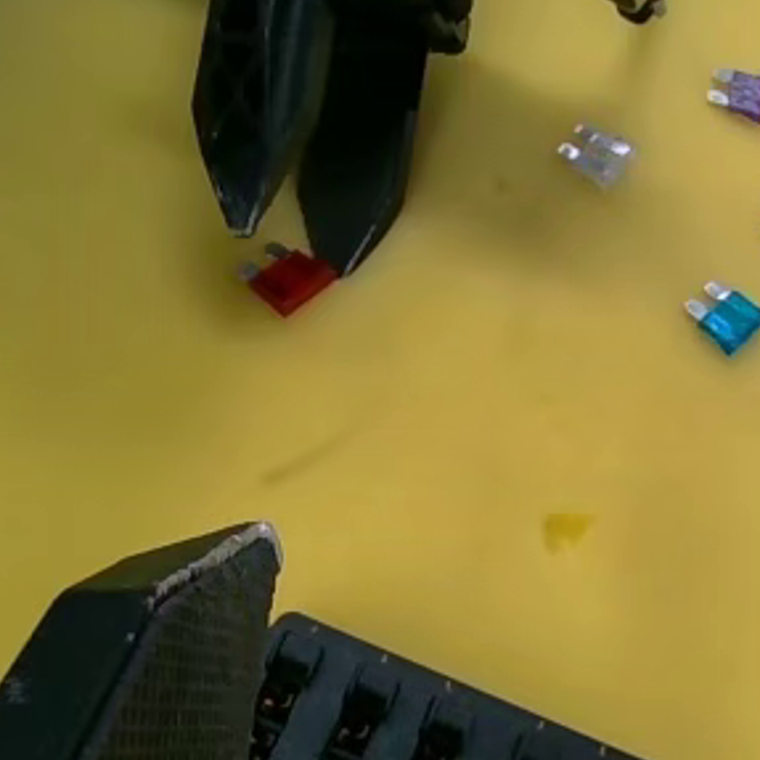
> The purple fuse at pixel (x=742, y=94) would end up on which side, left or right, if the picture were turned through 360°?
Right.
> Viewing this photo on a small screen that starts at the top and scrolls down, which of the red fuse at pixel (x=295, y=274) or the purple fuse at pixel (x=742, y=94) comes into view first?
The purple fuse.
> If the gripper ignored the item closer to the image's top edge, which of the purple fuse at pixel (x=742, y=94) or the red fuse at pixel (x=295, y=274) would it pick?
The red fuse.
